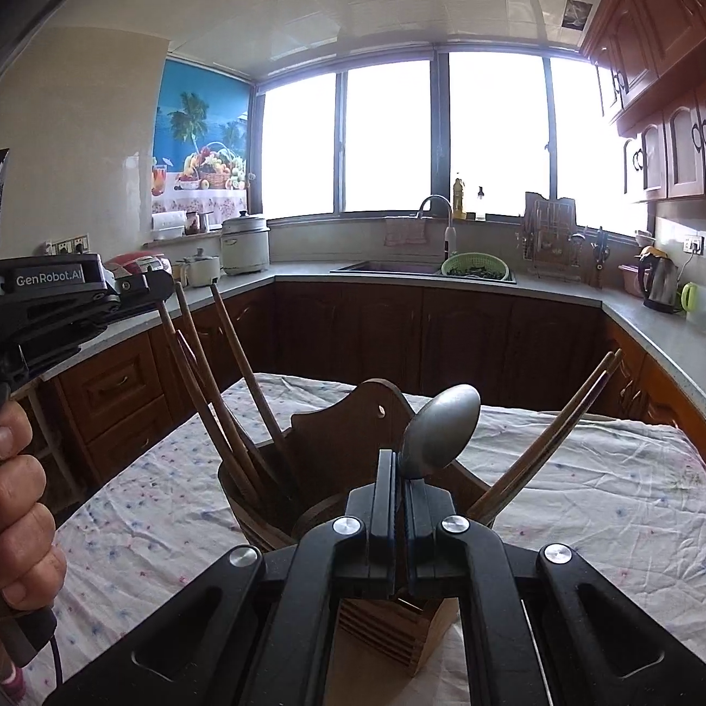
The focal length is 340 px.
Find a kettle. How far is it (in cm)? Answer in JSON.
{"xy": [657, 285], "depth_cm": 100.2}
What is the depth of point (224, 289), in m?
1.191
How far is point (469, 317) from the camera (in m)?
1.266
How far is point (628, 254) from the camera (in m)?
1.337
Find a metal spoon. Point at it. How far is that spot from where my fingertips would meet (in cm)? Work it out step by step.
Where the fingertips would meet: pixel (397, 465), depth ≈ 12.9 cm
Metal spoon: pixel (440, 430), depth ≈ 10.4 cm
Forward = object depth - fingertip depth = 10.4 - 12.9 = -2.5 cm
Right of the fingertips ≈ 1.3 cm
Down from the fingertips ≈ -1.8 cm
Total distance = √(forward² + right² + down²) = √((-2.5)² + 1.3² + (-1.8)²) = 3.3 cm
